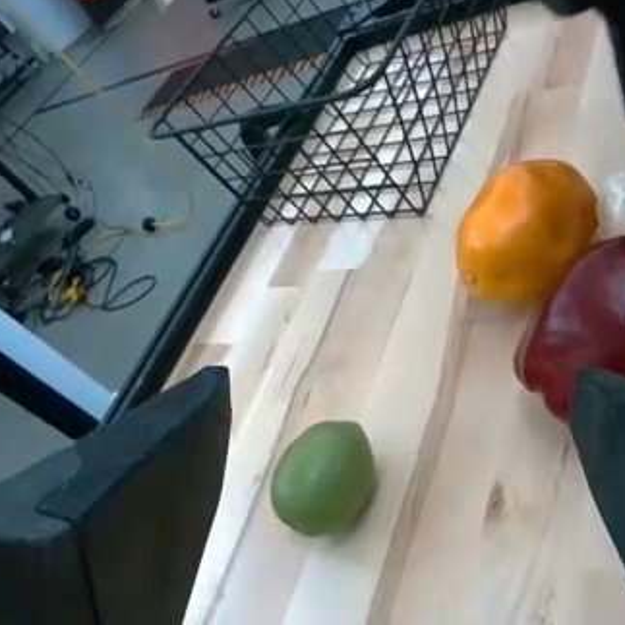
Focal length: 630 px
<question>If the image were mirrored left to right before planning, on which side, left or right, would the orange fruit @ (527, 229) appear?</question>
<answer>left</answer>
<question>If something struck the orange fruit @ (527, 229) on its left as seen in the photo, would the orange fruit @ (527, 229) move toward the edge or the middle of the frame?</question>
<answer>the edge</answer>
